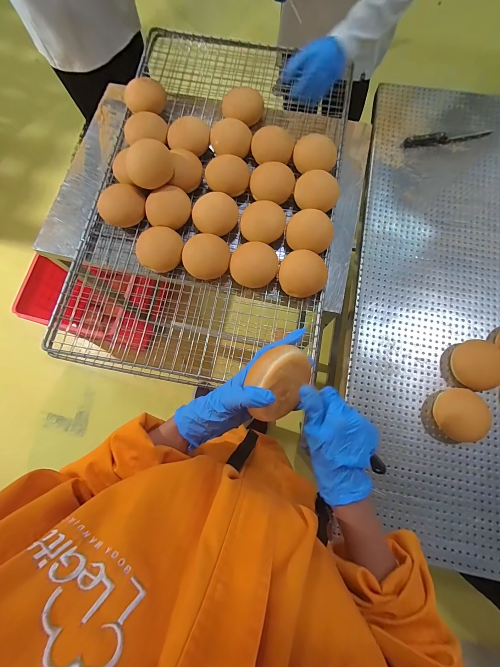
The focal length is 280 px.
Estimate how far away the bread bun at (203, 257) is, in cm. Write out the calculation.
Edges: (181, 257), (230, 257)
Real size ≈ 10.4 cm
Size in pixels = 230 - 181 = 49 px
Depth = focal length × real size / size in pixels = 280 × 10.4 / 49 = 59.4 cm
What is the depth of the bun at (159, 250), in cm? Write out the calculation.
Edges: (135, 247), (183, 247)
Real size ≈ 10.3 cm
Size in pixels = 183 - 135 = 48 px
Depth = focal length × real size / size in pixels = 280 × 10.3 / 48 = 60.1 cm
